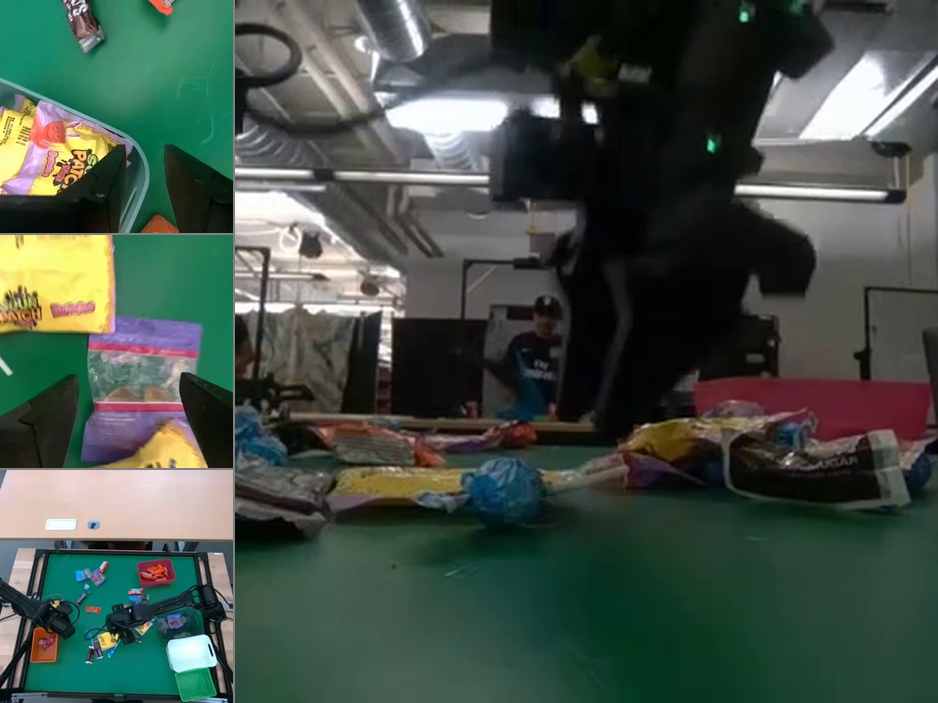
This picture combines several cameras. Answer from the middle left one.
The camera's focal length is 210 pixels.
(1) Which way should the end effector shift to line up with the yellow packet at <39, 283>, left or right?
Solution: Left
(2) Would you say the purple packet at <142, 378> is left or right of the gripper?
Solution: Right
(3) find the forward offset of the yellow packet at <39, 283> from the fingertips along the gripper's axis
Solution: 1.0 in
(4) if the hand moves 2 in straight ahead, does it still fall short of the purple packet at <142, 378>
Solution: No
